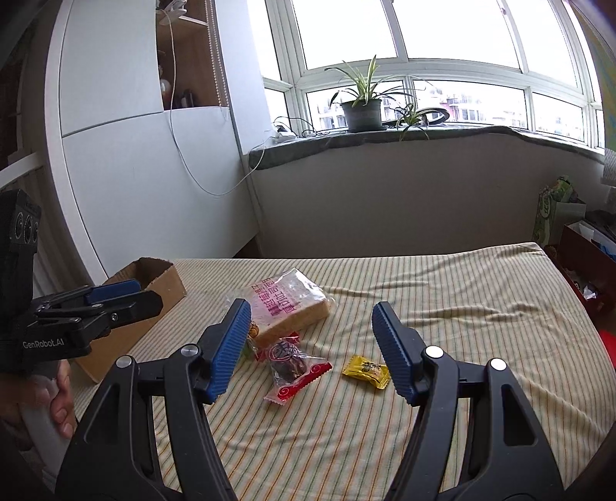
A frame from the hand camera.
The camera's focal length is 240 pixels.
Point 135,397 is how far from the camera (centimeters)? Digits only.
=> 4.8
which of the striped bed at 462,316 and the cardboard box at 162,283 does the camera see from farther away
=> cardboard box
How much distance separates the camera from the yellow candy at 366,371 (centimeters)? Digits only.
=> 19.8
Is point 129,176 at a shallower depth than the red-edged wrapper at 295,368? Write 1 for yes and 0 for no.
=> 0
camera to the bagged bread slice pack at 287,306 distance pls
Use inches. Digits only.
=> 10.6
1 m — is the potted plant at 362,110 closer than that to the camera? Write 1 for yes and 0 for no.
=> 1
